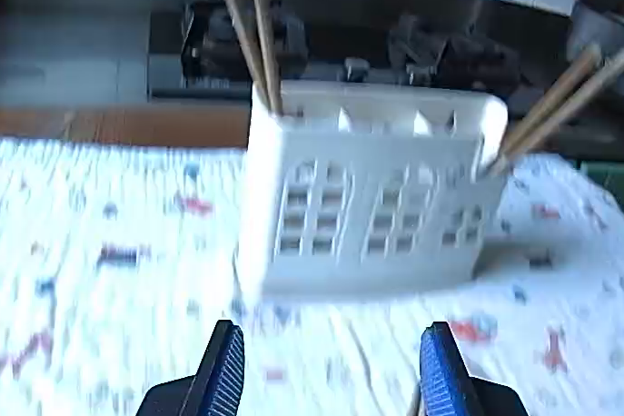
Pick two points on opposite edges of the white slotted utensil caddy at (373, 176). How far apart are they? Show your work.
True size ≈ 15.3 cm
Edge pixels: (368, 295), (377, 86)
Size in the image = √((377 − 368)² + (295 − 86)²) = 209 px
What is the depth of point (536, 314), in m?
0.438
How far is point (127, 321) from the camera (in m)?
0.352
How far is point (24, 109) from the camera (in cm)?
58.8
